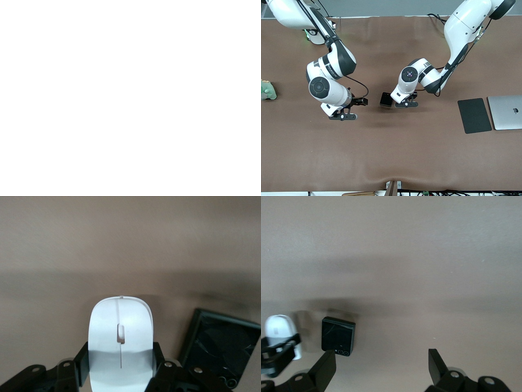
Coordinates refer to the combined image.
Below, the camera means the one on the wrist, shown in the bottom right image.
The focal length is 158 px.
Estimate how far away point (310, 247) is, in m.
0.316
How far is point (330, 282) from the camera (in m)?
0.333
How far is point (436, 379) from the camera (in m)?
0.121
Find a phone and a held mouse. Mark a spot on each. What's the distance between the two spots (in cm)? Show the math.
Phone: pixel (339, 335), depth ≈ 34.8 cm
Held mouse: pixel (279, 333), depth ≈ 33.9 cm
Gap across the image ≈ 12.8 cm
Depth gap = 34.8 - 33.9 = 0.9 cm
Distance = √(gap across the image² + depth gap²) = √(12.8² + 0.9²) = 12.8 cm
